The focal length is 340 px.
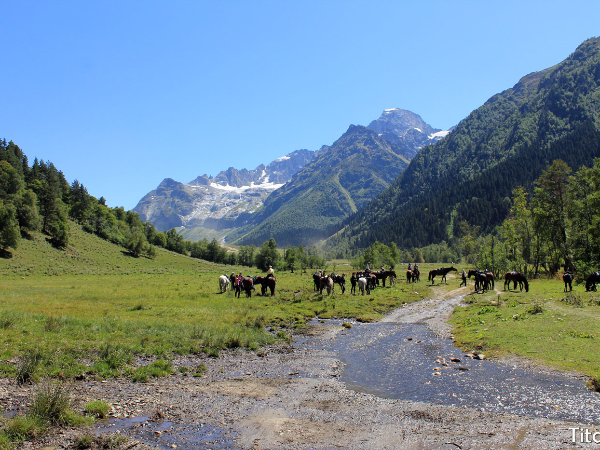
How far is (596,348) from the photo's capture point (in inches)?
591

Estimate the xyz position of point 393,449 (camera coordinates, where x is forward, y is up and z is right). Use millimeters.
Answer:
(8696, -5820, 2428)

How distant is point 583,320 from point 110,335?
2677 centimetres

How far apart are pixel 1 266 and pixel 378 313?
3431 inches

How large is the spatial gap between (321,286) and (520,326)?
2531cm

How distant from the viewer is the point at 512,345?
17.3 m

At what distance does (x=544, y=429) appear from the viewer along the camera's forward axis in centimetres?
927

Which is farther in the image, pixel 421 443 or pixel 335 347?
pixel 335 347

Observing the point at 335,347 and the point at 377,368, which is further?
the point at 335,347

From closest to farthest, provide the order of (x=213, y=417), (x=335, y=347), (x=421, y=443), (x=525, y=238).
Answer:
(x=421, y=443) → (x=213, y=417) → (x=335, y=347) → (x=525, y=238)

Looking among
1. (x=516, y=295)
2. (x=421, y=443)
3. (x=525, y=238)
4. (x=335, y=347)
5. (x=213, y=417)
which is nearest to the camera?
(x=421, y=443)

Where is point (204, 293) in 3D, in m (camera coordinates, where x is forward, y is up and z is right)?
(39.43, -7.94, -10.83)

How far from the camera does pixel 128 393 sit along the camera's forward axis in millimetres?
12095

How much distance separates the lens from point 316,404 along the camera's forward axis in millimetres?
11954

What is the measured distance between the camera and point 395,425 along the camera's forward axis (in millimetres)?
10152

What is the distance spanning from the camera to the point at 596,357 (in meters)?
14.1

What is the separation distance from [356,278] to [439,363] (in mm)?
29461

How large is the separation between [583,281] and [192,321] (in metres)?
46.5

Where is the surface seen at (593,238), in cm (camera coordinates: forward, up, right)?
(4354, -179, 3919)

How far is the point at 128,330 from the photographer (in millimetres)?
19768

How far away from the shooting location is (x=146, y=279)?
222 ft

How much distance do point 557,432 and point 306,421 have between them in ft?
23.1

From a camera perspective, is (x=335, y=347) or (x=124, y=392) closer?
(x=124, y=392)
